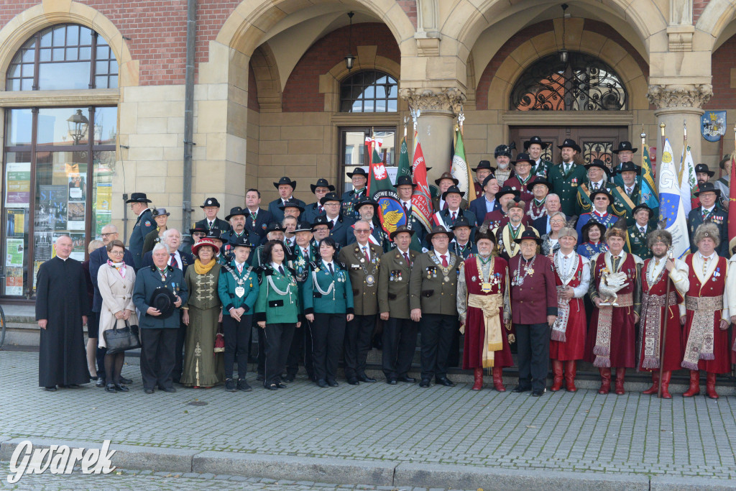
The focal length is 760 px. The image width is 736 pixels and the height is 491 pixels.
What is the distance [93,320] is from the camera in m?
8.98

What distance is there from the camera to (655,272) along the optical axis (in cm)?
827

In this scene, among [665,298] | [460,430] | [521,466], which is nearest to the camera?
[521,466]

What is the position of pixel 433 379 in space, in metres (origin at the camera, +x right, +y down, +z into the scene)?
(0.78, 1.62, 9.18)

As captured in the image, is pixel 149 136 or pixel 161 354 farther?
pixel 149 136

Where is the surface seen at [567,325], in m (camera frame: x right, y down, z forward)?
(2.21, 0.88, 8.44)

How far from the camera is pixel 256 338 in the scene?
10.2 meters

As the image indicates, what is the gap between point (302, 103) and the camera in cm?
1525

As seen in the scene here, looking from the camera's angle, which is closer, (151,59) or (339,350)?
(339,350)

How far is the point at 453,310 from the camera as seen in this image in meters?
8.83

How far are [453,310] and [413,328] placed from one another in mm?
550

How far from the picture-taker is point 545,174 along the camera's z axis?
1077 centimetres

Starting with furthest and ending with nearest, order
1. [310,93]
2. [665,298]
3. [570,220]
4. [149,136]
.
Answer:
1. [310,93]
2. [149,136]
3. [570,220]
4. [665,298]

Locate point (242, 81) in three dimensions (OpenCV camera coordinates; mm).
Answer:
(-2107, -2753, 12797)

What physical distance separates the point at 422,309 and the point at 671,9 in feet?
19.3

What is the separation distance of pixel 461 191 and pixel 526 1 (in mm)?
3907

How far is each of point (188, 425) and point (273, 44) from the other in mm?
9599

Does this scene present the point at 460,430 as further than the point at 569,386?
No

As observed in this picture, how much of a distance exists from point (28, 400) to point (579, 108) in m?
10.6

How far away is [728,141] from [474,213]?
20.1 feet

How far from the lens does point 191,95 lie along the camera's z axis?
40.6 ft

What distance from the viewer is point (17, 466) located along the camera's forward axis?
19.6 ft

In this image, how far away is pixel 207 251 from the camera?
862 cm
